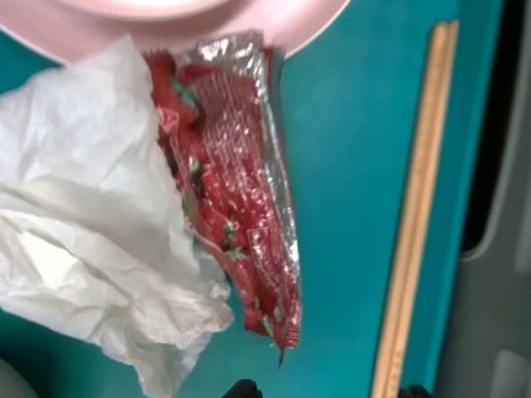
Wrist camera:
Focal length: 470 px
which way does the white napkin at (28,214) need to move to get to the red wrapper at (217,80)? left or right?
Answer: Right.
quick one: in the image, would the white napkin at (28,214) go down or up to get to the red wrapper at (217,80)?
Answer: Up.
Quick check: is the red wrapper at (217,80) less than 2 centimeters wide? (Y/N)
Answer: N.
